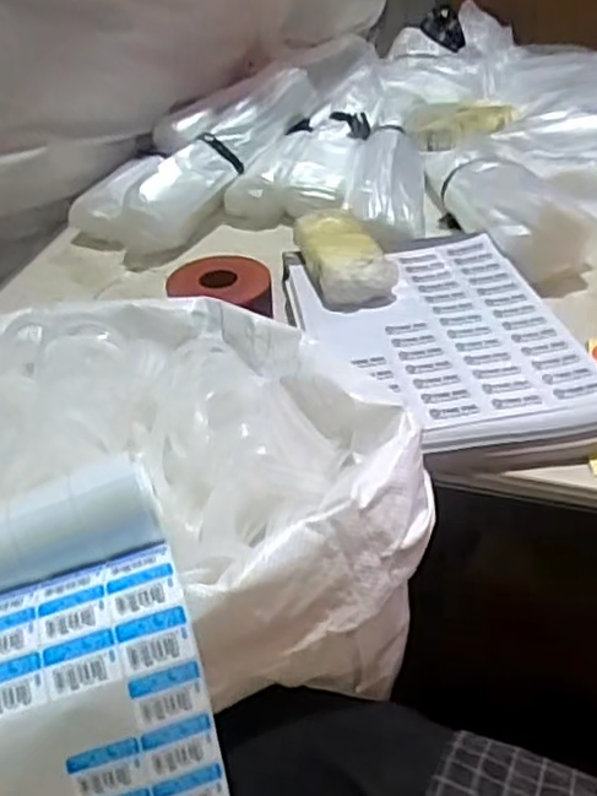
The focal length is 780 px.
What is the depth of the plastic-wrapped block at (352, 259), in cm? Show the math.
Opposite edges: (318, 211), (366, 306)
Real span ≈ 10.3 cm
Apparent span = √((366 - 318)² + (306 - 211)²) = 106 px
Depth = focal length × real span / apparent span = 780 × 10.3 / 106 = 75.8 cm
